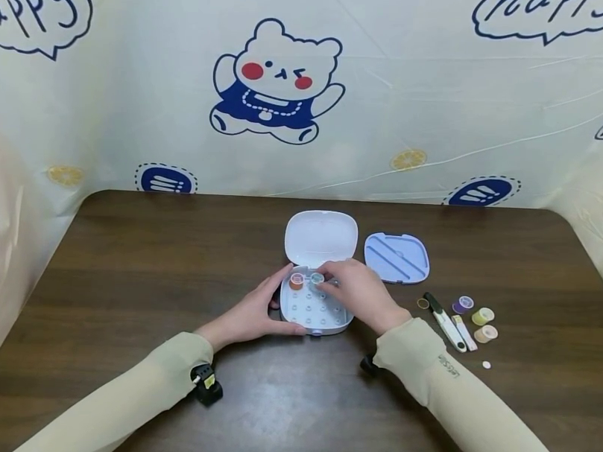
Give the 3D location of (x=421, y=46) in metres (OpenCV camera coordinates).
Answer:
(0.150, -0.250, 0.442)

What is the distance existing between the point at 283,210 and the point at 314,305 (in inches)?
9.78

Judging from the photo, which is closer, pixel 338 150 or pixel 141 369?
pixel 141 369

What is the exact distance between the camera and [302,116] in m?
0.547

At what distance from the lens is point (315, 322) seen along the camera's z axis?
1.846 ft

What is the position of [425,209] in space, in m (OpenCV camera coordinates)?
(0.270, -0.039, 0.765)

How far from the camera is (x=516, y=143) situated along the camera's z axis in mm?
603

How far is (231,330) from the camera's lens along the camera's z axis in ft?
1.570

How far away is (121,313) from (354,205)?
1.624ft

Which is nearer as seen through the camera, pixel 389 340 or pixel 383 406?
pixel 389 340

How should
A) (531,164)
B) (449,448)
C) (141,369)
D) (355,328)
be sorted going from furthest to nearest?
(531,164), (355,328), (449,448), (141,369)

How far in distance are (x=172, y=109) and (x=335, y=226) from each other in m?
0.328

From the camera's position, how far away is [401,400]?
49.7cm

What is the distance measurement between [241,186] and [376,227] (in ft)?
0.947

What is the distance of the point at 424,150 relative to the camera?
0.613 meters

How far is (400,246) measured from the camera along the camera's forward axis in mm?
662

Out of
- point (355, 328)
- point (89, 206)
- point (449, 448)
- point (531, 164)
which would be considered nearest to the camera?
point (449, 448)

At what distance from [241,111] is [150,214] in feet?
1.039

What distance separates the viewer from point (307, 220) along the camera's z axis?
55.6cm

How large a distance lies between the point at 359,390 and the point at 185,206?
0.498 meters

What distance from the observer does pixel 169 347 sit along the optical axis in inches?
16.82

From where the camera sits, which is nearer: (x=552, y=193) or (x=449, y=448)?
(x=449, y=448)

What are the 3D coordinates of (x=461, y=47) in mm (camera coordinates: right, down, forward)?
(200, -248, 442)
